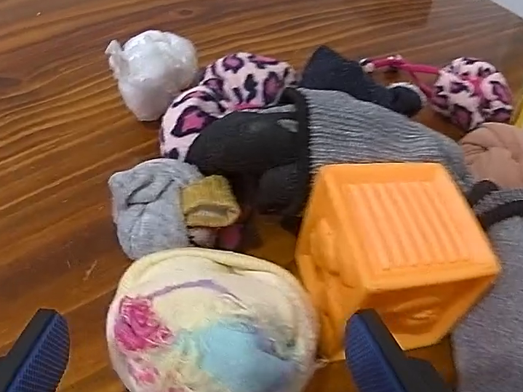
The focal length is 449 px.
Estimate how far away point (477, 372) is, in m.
0.130
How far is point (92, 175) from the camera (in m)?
0.222
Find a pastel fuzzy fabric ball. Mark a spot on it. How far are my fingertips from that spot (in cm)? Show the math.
Where the fingertips would meet: pixel (204, 312), depth ≈ 13.1 cm
Pastel fuzzy fabric ball: pixel (211, 342), depth ≈ 10.9 cm
Ahead = object depth − fingertip depth = 10.9 − 13.1 = -2.2 cm
Right of the fingertips ≈ 0.2 cm
Down from the fingertips ≈ 0.2 cm
Distance = √(ahead² + right² + down²) = √((-2.2)² + 0.2² + 0.2²) = 2.2 cm
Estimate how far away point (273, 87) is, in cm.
21.9
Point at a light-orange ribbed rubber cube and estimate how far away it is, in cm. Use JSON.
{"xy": [395, 244], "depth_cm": 13.1}
